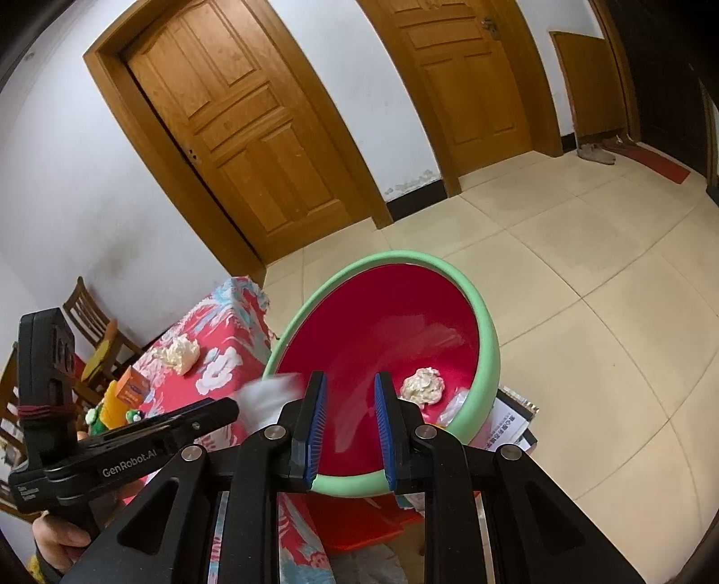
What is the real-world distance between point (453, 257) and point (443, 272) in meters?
0.919

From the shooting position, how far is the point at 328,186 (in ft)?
4.996

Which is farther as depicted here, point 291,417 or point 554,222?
point 554,222

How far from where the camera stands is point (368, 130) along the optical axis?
3.768 feet

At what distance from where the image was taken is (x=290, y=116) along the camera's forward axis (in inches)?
48.07

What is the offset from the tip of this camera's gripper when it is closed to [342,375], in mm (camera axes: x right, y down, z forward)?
(-17, 60, 261)

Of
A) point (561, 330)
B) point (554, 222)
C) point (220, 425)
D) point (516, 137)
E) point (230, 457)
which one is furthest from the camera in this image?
point (516, 137)

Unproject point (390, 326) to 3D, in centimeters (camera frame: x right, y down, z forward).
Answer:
(5.0, 2.5, 37.3)

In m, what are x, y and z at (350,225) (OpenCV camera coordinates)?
(-0.018, -0.513, 1.695)

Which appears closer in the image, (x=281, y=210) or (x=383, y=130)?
(x=383, y=130)

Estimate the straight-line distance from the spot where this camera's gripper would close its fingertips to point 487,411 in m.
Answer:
0.111

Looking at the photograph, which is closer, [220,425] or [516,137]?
[220,425]

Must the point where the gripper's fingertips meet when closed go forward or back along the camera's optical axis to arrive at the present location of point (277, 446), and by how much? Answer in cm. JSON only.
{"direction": "back", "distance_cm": 5.9}

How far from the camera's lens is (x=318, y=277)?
1439 millimetres

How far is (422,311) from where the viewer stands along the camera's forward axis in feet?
1.109

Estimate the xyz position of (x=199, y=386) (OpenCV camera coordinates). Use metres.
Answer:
(-0.181, 0.092, 0.282)

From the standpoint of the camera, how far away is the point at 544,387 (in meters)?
0.582

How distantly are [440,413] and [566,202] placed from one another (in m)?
1.248

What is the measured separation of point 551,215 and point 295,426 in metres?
1.346

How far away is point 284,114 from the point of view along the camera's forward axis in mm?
1210

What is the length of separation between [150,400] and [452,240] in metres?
1.209

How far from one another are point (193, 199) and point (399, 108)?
1.190 meters

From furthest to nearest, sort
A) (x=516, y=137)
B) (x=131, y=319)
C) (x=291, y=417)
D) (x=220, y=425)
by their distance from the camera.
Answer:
(x=131, y=319)
(x=516, y=137)
(x=220, y=425)
(x=291, y=417)

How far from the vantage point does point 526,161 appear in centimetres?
135.4

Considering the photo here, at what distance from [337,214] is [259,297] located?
1.259 m

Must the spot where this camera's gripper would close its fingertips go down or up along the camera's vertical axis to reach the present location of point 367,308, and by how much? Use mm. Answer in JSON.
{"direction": "up", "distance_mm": 35}

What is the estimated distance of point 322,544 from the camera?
0.569 feet
